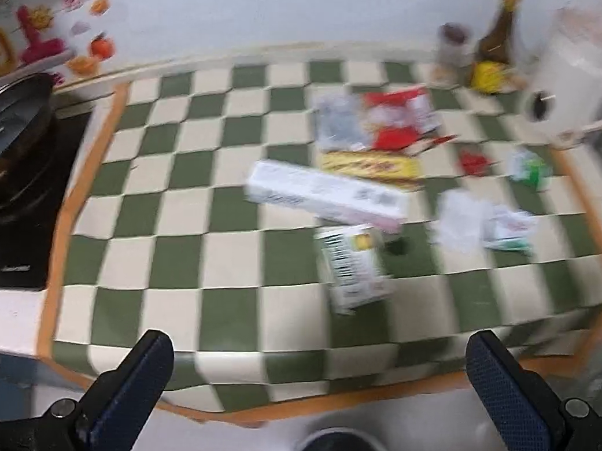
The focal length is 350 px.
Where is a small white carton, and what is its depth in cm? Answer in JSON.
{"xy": [336, 198], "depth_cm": 45.8}
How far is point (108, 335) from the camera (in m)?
0.375
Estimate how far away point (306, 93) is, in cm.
62.1
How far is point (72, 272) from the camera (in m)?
0.417
